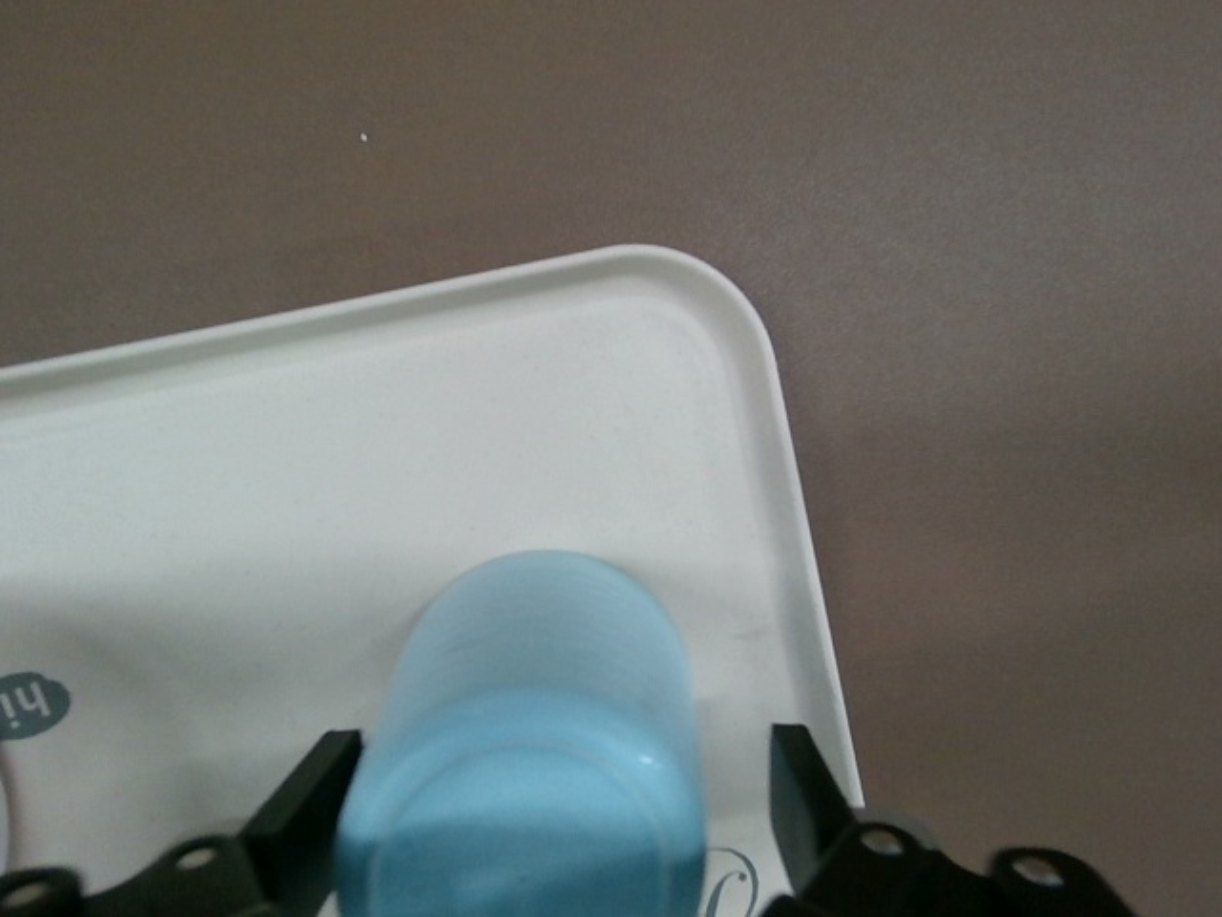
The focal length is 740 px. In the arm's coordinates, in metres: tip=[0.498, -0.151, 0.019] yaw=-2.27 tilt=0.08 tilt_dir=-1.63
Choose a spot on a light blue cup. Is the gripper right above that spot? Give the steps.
Light blue cup: pixel (527, 782)
Going straight down, the gripper lands at: (570, 746)
Gap right in the image: about -0.006 m
Gap up in the image: about 0.017 m, after correcting for the viewing angle (in raw pixels, the point is below the landing spot)
Image right, in the arm's axes = (cos(yaw), sin(yaw)) = (cos(-2.27), sin(-2.27)) = (-0.644, -0.765)
Image up, in the arm's axes = (-sin(yaw), cos(yaw)) = (0.765, -0.644)
Move = gap right * image right + gap up * image up = -0.006 * (-0.644, -0.765) + 0.017 * (0.765, -0.644) = (0.017, -0.006) m
Goal = tip + move = (0.498, -0.151) + (0.017, -0.006) = (0.515, -0.157) m
Length of the move = sqrt(0.017^2 + (-0.006)^2) = 0.018 m
Lined up (within 0.02 m)? 0.018 < 0.02, so yes
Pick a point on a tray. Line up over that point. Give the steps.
Tray: pixel (239, 501)
Going straight down, the gripper lands at: (570, 746)
Gap right in the image: about -0.080 m
Gap up in the image: about 0.055 m
Image right, in the arm's axes = (cos(yaw), sin(yaw)) = (cos(-2.27), sin(-2.27)) = (-0.644, -0.765)
Image up, in the arm's axes = (-sin(yaw), cos(yaw)) = (0.765, -0.644)
Move = gap right * image right + gap up * image up = -0.080 * (-0.644, -0.765) + 0.055 * (0.765, -0.644) = (0.094, 0.026) m
Goal = tip + move = (0.498, -0.151) + (0.094, 0.026) = (0.592, -0.125) m
Length of the move = sqrt(0.094^2 + 0.026^2) = 0.098 m
Lined up before the move (within 0.02 m)? 0.098 >= 0.02, so no
